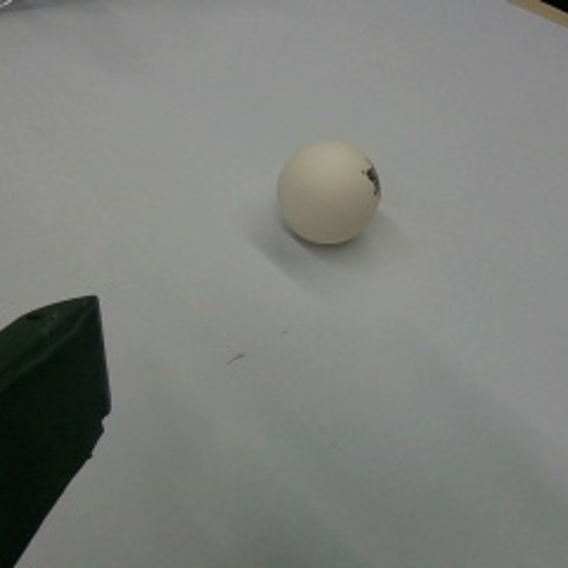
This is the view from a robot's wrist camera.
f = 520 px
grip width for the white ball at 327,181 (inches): 1.5
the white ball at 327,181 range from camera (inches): 7.3
